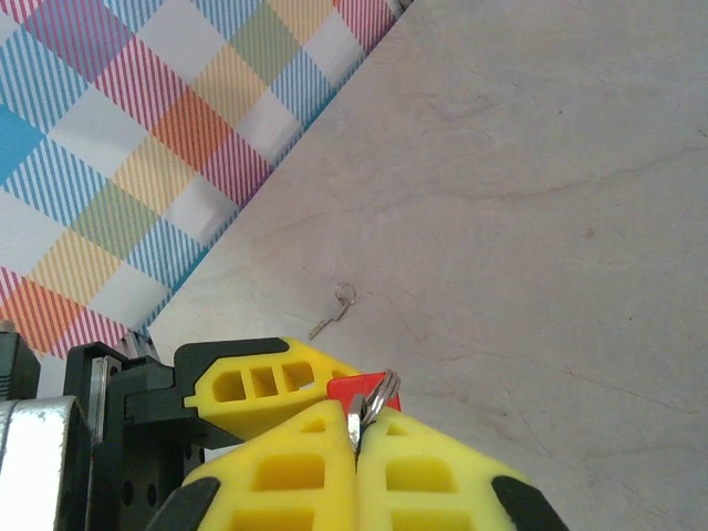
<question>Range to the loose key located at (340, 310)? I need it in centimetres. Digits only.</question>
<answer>41.9</answer>
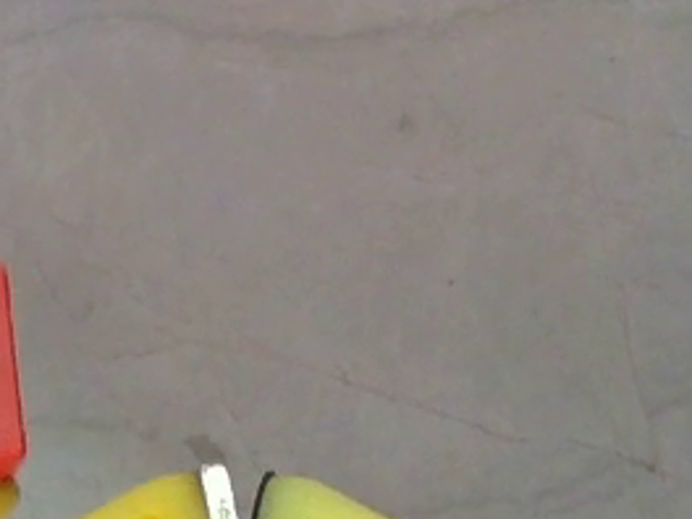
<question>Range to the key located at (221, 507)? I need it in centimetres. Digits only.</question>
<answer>8.6</answer>
